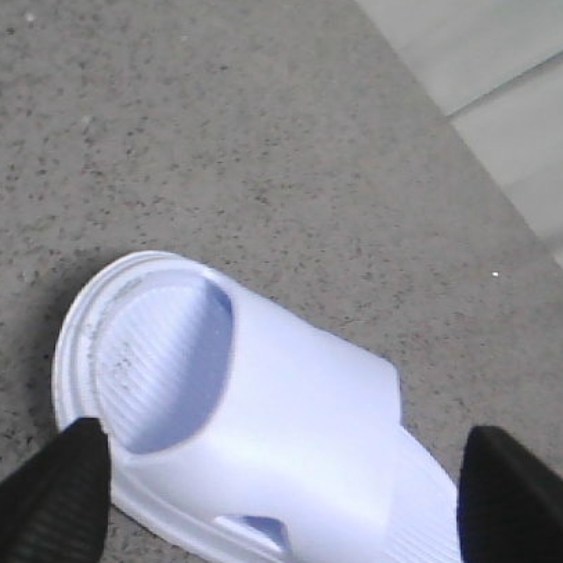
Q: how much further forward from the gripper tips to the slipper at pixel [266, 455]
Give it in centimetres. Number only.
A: 9.2
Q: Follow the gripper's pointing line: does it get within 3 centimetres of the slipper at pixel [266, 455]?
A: no
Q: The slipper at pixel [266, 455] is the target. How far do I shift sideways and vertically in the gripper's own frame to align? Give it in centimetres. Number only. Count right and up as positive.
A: (-0.7, -6.2)
